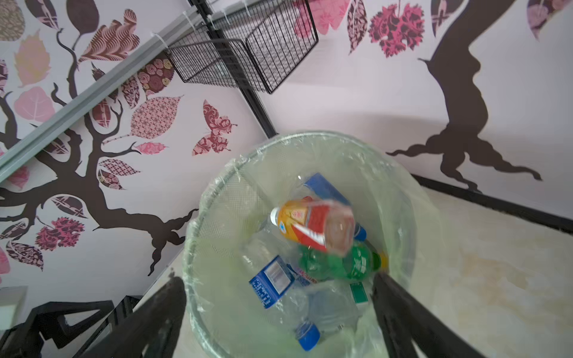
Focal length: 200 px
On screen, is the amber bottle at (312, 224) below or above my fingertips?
In the picture, the amber bottle at (312, 224) is above the fingertips.
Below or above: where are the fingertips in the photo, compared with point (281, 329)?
The fingertips appear above point (281, 329) in the photo.
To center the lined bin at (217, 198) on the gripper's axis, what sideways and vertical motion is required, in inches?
Move the gripper 4 inches left and 4 inches down.
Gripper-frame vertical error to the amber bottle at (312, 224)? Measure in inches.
It's 3 inches down.
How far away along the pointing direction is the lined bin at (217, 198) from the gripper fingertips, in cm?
20 centimetres or so.
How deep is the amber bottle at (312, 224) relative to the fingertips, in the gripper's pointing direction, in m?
0.14 metres in the pointing direction.
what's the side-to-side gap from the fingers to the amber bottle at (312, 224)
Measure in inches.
About 2 inches right, I think.
